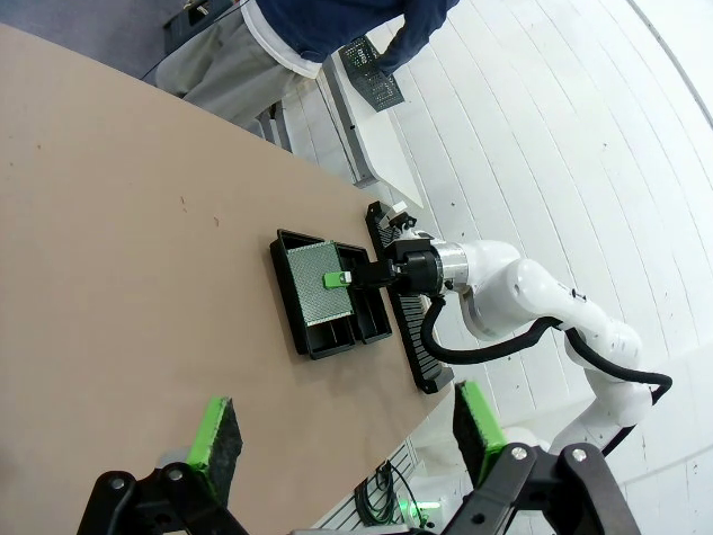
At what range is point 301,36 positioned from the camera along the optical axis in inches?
40.73

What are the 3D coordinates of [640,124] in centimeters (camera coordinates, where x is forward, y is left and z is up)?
(161.2, -143.3, 72.8)

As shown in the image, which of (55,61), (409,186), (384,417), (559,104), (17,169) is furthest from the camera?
(559,104)

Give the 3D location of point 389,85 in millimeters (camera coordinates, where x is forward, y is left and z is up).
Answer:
(1581, -136, 763)

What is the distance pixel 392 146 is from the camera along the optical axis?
5.328ft

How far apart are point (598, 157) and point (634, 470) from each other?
5.116 feet

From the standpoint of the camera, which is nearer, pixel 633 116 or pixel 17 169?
pixel 17 169

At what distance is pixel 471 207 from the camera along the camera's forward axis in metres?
2.040

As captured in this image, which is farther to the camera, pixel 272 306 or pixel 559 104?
pixel 559 104

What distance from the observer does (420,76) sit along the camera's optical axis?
2.212 meters

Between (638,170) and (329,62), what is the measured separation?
1525 millimetres

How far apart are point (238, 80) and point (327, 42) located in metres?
0.299

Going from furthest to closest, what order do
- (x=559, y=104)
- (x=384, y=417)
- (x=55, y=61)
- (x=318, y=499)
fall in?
1. (x=559, y=104)
2. (x=384, y=417)
3. (x=318, y=499)
4. (x=55, y=61)

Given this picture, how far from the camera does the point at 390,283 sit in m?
0.636

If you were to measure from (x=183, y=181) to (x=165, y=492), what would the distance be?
0.440m

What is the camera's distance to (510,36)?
195.5cm

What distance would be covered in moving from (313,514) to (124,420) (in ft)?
0.922

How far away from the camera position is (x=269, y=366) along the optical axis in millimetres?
490

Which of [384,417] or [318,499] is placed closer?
[318,499]

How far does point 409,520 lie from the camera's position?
35.02 inches

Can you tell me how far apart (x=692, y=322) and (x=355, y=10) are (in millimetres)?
1923

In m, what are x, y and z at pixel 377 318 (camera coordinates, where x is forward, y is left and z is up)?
(0.803, -0.043, -0.101)

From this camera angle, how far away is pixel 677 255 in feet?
4.938
